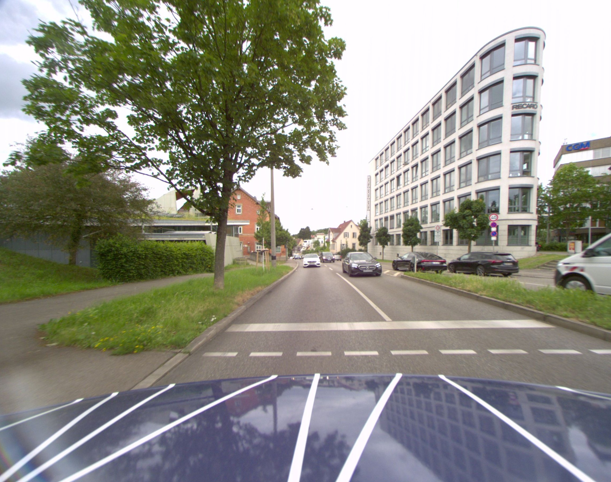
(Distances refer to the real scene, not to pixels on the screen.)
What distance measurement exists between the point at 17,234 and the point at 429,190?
122 feet

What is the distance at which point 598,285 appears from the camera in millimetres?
1376

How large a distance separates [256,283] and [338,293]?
3618mm

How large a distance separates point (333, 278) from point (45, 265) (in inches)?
528

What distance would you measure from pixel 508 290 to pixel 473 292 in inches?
34.5

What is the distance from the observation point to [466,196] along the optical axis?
2619 centimetres

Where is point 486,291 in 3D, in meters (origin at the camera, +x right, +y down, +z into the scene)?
(5.61, 1.56, 7.11)

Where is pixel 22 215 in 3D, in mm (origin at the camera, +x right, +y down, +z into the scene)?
(-10606, -925, 9792)

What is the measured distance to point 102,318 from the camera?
5312 mm

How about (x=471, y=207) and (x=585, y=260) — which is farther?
(x=471, y=207)

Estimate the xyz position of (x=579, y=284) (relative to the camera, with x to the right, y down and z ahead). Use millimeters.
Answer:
(1847, 291, 1515)

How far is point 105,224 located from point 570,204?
1673cm

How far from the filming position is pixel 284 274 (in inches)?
621

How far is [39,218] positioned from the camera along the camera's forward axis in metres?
9.87

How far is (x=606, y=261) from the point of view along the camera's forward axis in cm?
133

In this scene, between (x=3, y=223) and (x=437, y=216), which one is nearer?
(x=3, y=223)

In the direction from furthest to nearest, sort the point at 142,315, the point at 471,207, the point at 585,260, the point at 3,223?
the point at 471,207 → the point at 3,223 → the point at 142,315 → the point at 585,260

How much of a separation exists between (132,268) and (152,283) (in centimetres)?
114

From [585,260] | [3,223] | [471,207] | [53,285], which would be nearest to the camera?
[585,260]

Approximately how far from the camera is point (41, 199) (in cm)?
957

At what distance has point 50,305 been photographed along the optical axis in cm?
710

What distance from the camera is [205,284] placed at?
938 cm

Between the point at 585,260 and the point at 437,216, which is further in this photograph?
the point at 437,216
